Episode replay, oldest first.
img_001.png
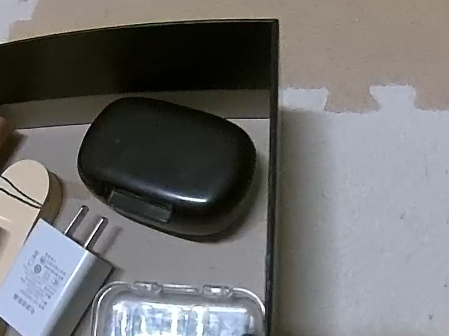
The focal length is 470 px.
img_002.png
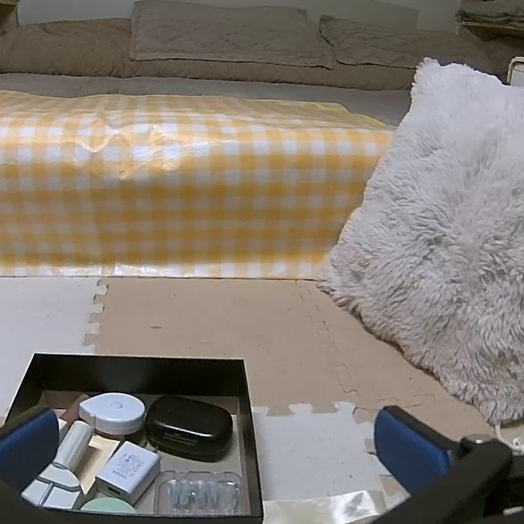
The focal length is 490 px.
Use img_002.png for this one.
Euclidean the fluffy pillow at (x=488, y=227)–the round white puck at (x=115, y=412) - 418 millimeters.
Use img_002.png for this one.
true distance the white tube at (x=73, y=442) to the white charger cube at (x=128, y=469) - 50 millimeters.
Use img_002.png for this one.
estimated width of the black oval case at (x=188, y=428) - 55 millimeters.
